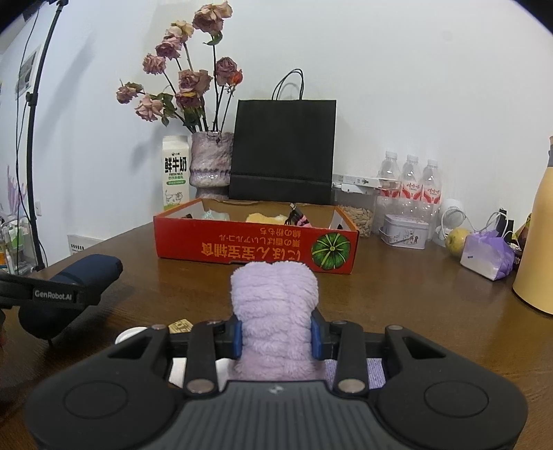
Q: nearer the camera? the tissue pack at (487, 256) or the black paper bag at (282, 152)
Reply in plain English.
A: Between the tissue pack at (487, 256) and the black paper bag at (282, 152), the lens is nearest to the tissue pack.
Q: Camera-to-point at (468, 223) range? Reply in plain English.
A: The range from the camera to the point at (468, 223) is 0.569 metres.
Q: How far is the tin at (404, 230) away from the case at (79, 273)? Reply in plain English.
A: The estimated distance from the case at (79, 273) to the tin at (404, 230) is 0.598 metres.
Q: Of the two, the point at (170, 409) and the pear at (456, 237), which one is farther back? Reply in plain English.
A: Of the point at (170, 409) and the pear at (456, 237), the one with the larger depth is the pear at (456, 237).
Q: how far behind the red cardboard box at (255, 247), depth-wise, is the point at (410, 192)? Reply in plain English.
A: The point at (410, 192) sits deeper in the scene than the red cardboard box at (255, 247), by 0.208 metres.
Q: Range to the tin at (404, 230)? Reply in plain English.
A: The tin at (404, 230) lies at roughly 0.538 metres from the camera.
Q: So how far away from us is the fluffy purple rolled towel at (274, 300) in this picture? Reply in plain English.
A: Relative to the camera, the fluffy purple rolled towel at (274, 300) sits at a depth of 0.115 metres.
